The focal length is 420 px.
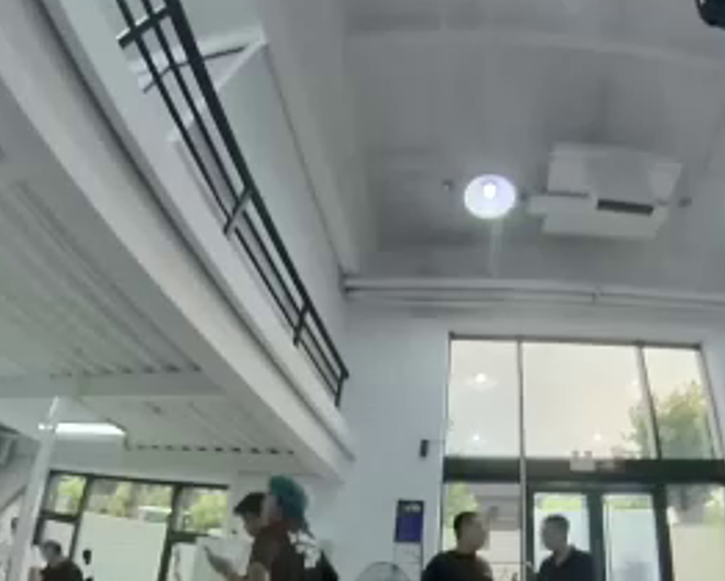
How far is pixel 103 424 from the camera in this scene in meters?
3.276

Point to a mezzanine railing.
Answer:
[189,81]

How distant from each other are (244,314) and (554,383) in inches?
149.67

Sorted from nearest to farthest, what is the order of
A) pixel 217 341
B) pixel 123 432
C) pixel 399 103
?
pixel 217 341, pixel 123 432, pixel 399 103

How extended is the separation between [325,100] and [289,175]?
2.690 ft

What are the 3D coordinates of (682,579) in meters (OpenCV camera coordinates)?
(3.269, 2.843, 2.775)

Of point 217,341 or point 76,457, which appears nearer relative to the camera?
point 217,341

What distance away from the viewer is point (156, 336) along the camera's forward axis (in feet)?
9.165

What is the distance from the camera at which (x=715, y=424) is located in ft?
12.405

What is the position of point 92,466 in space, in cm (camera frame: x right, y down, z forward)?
(-365.8, 203.2, 493.0)

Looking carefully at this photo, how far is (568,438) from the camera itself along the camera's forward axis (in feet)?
13.586

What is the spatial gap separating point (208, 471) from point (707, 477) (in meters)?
5.858

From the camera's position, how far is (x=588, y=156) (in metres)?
3.939

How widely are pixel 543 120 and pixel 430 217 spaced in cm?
184.6

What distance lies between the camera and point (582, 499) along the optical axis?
365.5cm

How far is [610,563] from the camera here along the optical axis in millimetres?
3152

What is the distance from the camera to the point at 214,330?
7.542 feet
